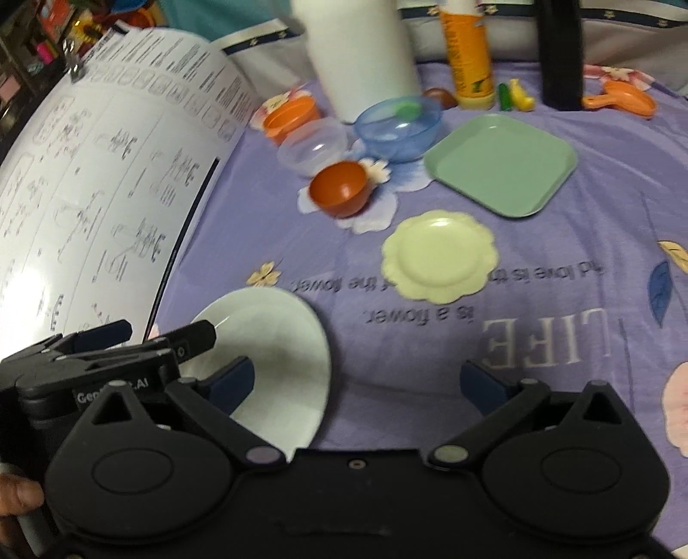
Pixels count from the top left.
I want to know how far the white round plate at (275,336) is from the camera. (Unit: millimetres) 268 millimetres
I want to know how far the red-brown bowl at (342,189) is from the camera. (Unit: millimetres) 334 millimetres
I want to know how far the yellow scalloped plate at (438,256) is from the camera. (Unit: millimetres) 264 millimetres
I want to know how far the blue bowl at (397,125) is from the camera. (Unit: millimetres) 391 millimetres
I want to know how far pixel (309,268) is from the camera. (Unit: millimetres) 309 millimetres
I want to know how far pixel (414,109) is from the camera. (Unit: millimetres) 364 millimetres
